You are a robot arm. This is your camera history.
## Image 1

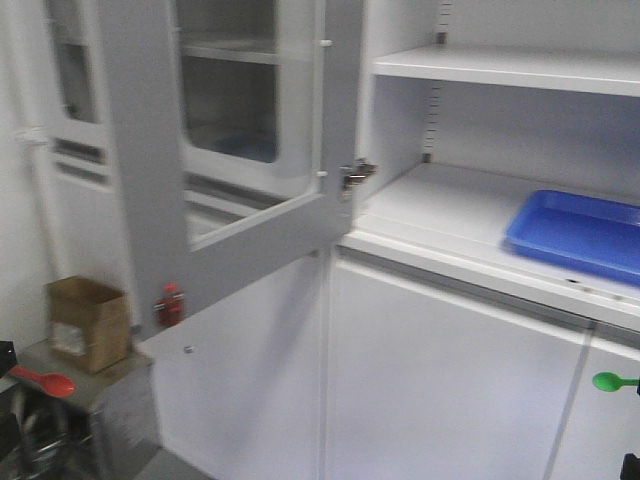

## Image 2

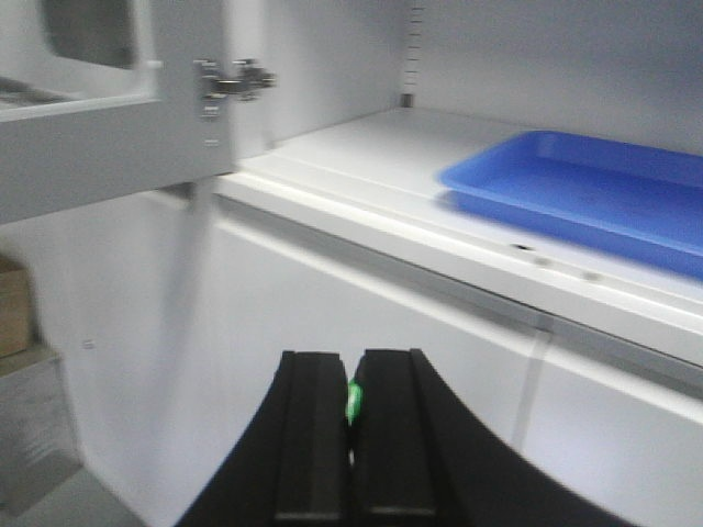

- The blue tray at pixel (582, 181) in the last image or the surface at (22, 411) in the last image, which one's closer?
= blue tray at pixel (582, 181) in the last image
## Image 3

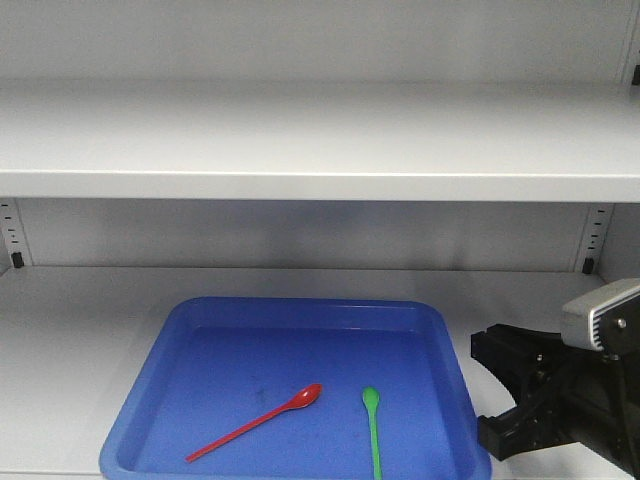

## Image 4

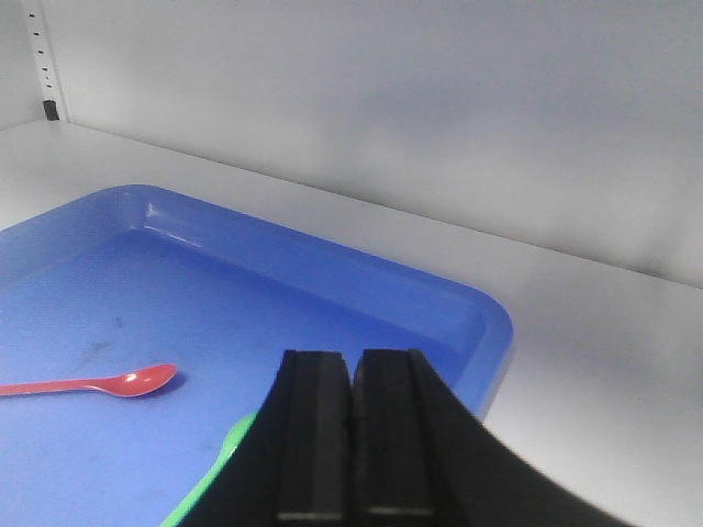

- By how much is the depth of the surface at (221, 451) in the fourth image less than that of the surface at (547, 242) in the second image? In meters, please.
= 0.220
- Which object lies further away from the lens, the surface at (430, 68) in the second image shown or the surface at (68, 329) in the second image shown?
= surface at (68, 329) in the second image shown
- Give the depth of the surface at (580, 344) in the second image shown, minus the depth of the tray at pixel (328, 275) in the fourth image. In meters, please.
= 0.068
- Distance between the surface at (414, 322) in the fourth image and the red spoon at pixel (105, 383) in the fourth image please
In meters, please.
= 0.176
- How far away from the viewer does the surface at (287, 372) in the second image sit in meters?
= 0.109
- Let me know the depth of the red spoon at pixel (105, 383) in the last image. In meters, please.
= 0.284
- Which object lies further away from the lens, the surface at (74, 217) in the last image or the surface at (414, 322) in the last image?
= surface at (74, 217) in the last image
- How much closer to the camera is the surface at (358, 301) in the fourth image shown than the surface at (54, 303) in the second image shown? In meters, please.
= 0.787
